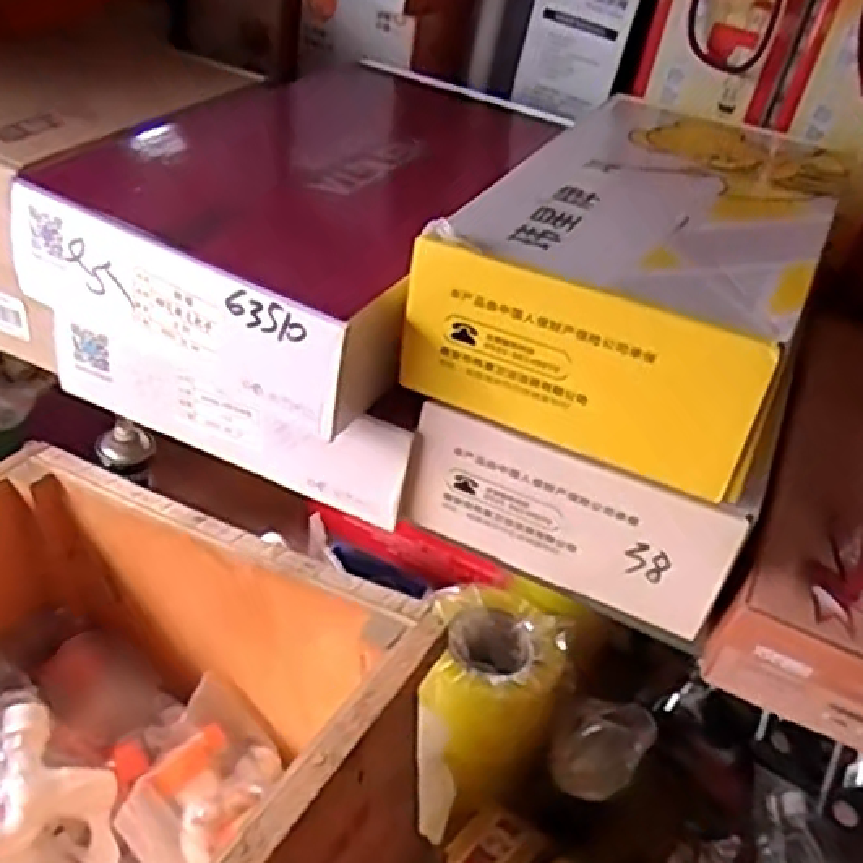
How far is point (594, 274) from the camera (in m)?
0.50
